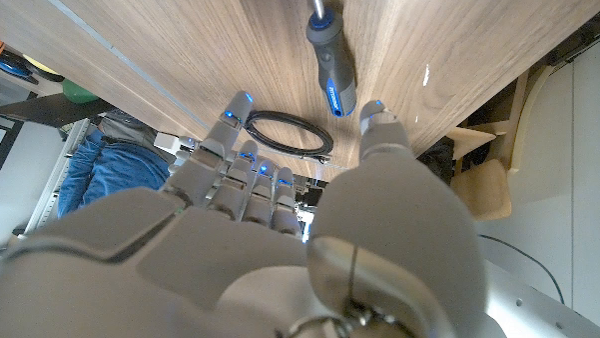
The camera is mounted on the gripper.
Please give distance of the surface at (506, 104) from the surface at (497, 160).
~10.0 inches
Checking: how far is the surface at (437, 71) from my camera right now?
~7.9 inches
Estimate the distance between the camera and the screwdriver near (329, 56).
~7.0 inches
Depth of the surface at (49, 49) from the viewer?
~14.0 inches
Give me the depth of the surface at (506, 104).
~42.3 inches
